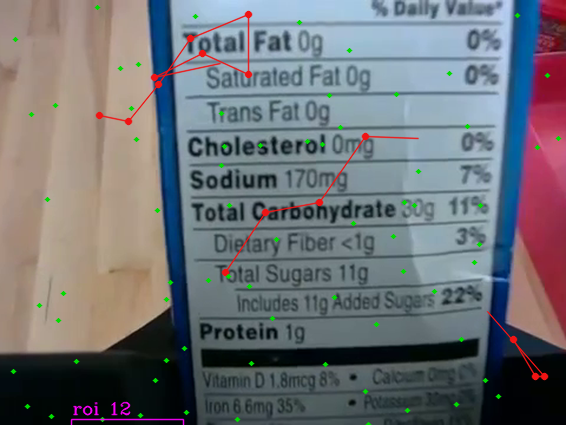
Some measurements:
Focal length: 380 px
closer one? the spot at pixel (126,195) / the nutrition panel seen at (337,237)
the nutrition panel seen at (337,237)
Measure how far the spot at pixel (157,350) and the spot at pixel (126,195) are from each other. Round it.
12 inches
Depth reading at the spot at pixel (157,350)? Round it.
2 inches
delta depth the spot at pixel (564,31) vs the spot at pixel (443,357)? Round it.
12 inches
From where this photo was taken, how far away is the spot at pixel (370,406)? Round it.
2 inches
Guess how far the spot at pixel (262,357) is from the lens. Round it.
2 inches
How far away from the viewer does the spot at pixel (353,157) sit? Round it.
2 inches
